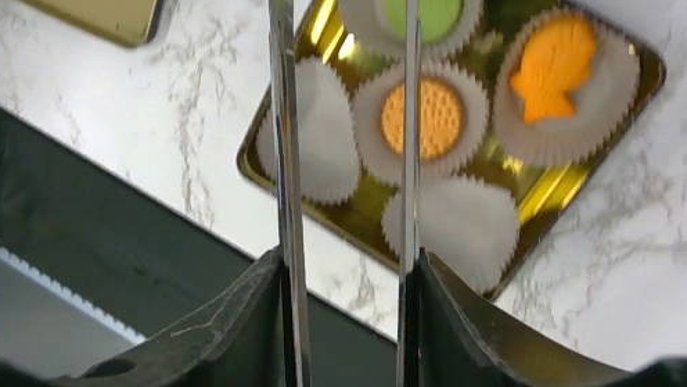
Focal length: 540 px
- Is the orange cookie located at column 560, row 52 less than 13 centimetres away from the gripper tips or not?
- no
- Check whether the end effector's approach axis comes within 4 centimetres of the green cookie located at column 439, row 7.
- no
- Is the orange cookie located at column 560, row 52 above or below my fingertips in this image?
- In the image, the orange cookie located at column 560, row 52 is above the fingertips.
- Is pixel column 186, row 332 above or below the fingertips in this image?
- Pixel column 186, row 332 appears below the fingertips in the image.
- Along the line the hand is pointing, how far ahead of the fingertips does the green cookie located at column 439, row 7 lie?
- 7.3 inches ahead.
